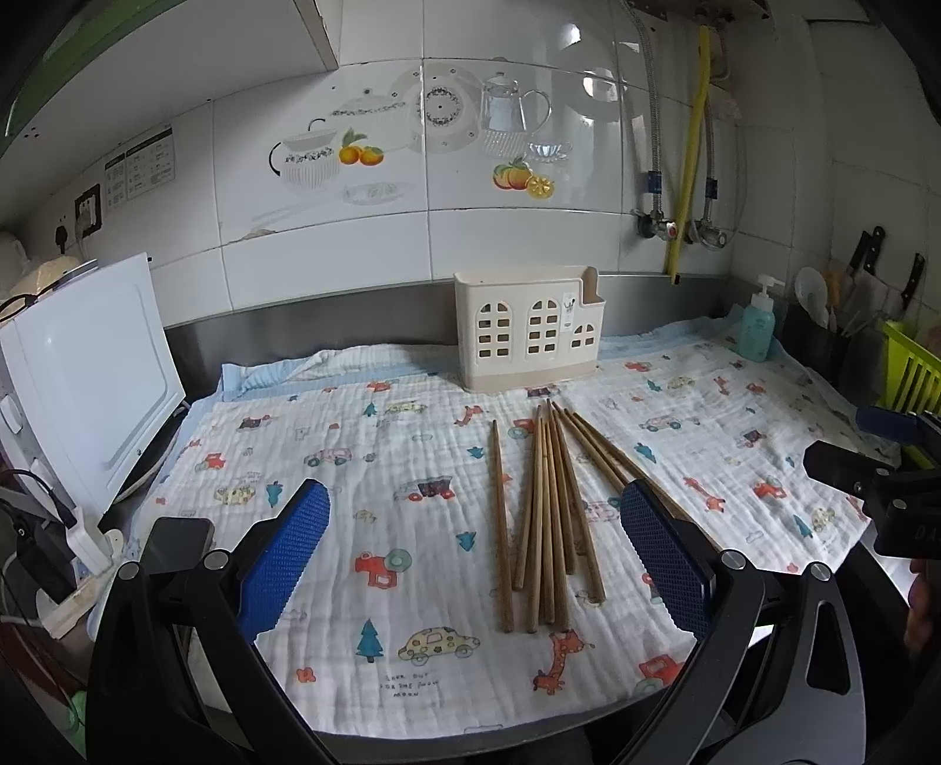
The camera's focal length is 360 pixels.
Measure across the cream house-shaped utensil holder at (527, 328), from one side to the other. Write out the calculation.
Physical size ~ 15.6 cm
Edge pixels: (528, 269), (534, 386)
Size in the image = sqrt((534 - 528)**2 + (386 - 269)**2) = 117 px
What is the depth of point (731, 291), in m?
0.637
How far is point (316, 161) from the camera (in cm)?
41.4
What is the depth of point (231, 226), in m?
0.422
